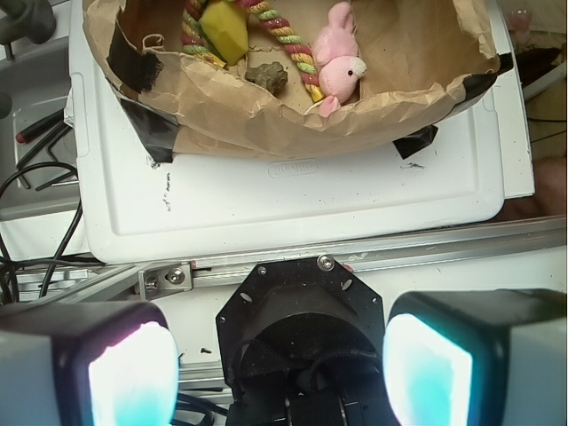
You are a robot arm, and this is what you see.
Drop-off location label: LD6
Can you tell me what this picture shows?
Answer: A robot gripper with two glowing fingertips is facing a white plastic surface, on which an open brown paper bag holds a few small items, including a pink toy and a colorful rope.
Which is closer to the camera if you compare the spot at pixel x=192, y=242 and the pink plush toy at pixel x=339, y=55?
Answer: pink plush toy at pixel x=339, y=55
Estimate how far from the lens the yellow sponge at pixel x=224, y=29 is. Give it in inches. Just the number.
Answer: 9.7
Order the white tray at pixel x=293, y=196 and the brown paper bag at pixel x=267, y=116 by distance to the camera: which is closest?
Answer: brown paper bag
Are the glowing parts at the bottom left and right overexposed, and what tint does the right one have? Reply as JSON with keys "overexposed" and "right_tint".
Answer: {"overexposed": true, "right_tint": "cyan"}
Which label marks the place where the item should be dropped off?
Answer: LD6
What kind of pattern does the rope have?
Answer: Twisted multicolored stripes
